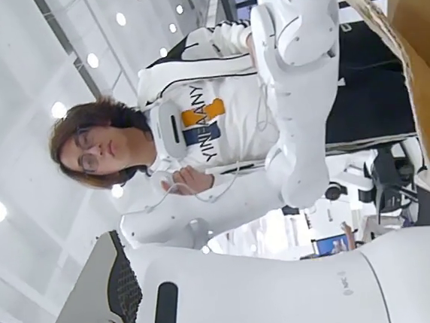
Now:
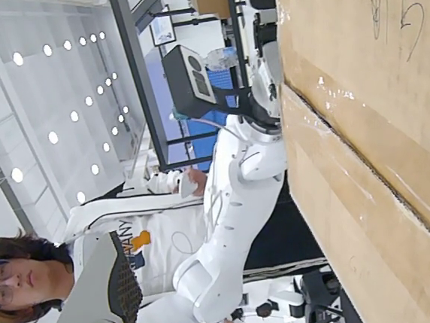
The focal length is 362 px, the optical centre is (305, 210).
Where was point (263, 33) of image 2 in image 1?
out of view
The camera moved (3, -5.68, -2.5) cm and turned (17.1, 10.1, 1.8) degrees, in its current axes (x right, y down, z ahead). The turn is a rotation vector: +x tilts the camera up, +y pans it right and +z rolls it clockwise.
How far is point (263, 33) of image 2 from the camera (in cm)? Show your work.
Same point in image 1: out of view, so can't triangulate
Depth by eye ≈ 36.4 cm
